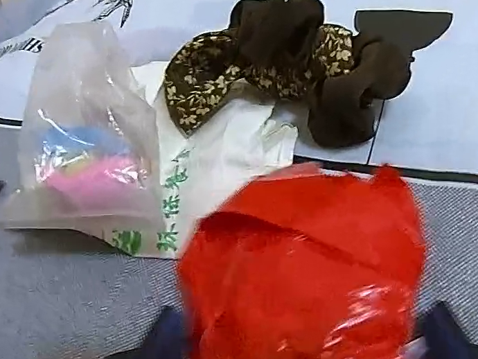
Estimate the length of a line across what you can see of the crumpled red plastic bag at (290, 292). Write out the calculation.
Physical span ≈ 6.1 cm
Edge pixels: (183, 304), (421, 278)
Span in the image = sqrt((421 - 183)^2 + (304 - 278)^2) = 239 px
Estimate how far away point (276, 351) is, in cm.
9.1
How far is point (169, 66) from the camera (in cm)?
16.6
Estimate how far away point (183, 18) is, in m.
0.261
